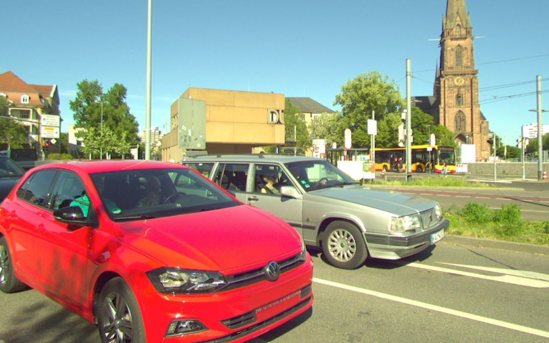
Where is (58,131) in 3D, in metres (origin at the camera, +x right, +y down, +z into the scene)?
(-22.99, -4.13, 43.99)

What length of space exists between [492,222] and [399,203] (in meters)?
4.29

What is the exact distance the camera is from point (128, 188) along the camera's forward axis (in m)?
5.35

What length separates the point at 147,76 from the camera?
14.7 metres

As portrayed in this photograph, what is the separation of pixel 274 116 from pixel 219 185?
3510 centimetres

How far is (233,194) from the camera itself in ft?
14.4

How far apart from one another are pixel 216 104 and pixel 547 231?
104ft

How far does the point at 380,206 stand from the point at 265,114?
111ft

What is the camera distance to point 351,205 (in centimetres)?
521

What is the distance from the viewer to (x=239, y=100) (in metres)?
37.6

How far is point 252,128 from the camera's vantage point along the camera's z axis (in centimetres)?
3800

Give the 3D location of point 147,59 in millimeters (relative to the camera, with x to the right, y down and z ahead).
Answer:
(-4615, -3938, 14748)

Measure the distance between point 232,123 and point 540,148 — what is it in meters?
24.2

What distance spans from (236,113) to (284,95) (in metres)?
5.04

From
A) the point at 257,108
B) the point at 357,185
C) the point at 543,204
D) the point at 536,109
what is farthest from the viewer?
the point at 257,108

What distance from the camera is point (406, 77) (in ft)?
78.7

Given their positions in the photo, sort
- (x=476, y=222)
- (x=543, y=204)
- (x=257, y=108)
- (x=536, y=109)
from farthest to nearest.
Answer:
1. (x=257, y=108)
2. (x=536, y=109)
3. (x=543, y=204)
4. (x=476, y=222)

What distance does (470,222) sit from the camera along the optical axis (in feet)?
28.4

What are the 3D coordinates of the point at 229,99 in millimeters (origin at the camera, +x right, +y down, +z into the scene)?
(-4121, -6403, 37199)

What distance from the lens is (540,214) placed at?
1083 centimetres

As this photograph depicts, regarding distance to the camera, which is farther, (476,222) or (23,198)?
(476,222)

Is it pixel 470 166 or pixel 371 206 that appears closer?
pixel 371 206

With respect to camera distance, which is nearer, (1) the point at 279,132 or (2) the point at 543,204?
(2) the point at 543,204
